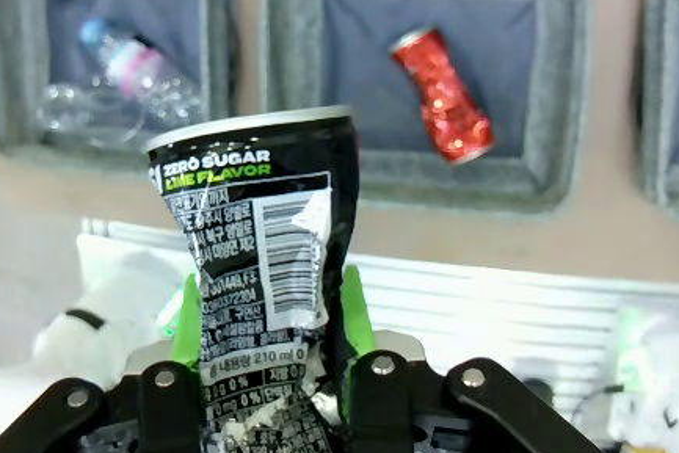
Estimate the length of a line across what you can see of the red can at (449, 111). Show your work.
Actual span ≈ 12.6 cm
Edges: (408, 35), (475, 157)
Span in the image = sqrt((475 - 408)^2 + (157 - 35)^2) = 139 px
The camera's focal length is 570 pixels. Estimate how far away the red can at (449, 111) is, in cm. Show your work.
Depth = focal length * actual span / span in the image = 570 * 12.6 / 139 = 51.7 cm
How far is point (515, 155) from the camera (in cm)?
52.7
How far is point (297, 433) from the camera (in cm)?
10.9
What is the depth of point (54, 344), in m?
0.660
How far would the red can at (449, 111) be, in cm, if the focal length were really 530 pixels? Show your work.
Depth = focal length * actual span / span in the image = 530 * 12.6 / 139 = 48.0 cm
